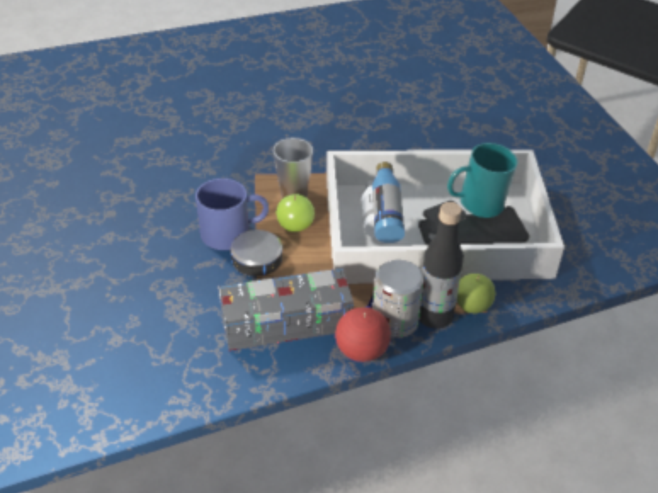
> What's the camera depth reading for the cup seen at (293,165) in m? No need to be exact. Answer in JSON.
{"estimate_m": 1.6}
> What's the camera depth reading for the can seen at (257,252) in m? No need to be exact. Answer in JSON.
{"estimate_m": 1.5}
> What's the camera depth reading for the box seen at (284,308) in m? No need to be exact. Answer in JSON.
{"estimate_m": 1.4}
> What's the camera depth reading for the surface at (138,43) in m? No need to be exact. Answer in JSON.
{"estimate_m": 2.0}
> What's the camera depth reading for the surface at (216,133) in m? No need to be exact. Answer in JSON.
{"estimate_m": 1.8}
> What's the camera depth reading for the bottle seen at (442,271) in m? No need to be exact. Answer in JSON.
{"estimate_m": 1.3}
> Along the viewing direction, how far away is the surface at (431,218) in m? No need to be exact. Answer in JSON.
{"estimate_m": 1.6}
